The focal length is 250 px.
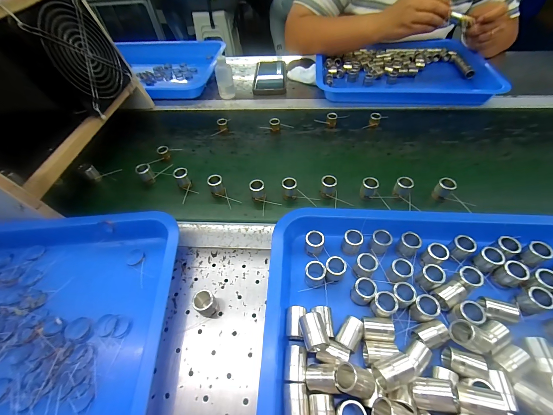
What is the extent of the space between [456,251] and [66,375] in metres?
0.447

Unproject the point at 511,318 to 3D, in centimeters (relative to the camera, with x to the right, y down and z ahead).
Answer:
(23.9, 11.3, 25.9)

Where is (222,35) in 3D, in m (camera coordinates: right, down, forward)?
(-0.361, -1.148, 1.704)

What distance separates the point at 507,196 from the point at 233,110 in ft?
1.717

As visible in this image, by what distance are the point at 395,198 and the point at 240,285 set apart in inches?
10.39

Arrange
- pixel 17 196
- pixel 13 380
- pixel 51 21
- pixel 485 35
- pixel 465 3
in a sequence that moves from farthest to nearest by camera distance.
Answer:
pixel 465 3, pixel 485 35, pixel 51 21, pixel 17 196, pixel 13 380

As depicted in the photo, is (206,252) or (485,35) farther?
(485,35)

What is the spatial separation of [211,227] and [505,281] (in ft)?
1.212

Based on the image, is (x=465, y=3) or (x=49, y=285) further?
(x=465, y=3)

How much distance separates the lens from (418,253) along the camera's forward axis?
317mm

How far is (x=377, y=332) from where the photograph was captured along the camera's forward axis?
0.259m

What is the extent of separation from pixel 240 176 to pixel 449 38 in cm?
72.3

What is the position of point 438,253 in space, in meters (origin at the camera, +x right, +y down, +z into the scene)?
(0.190, 0.054, 0.299)

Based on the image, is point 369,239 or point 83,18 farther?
point 83,18

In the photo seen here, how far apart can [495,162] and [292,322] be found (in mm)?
441

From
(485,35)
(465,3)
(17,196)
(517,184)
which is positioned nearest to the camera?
(17,196)

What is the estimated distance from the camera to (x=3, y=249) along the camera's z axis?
33.9 cm

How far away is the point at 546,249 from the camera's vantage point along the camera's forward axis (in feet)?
0.959

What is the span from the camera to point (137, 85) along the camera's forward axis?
0.528 meters

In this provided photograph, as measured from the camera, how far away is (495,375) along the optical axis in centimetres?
23.4

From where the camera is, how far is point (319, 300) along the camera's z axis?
30.2 centimetres

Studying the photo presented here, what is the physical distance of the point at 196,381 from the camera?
0.258 meters

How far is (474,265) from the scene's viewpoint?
30.6 centimetres
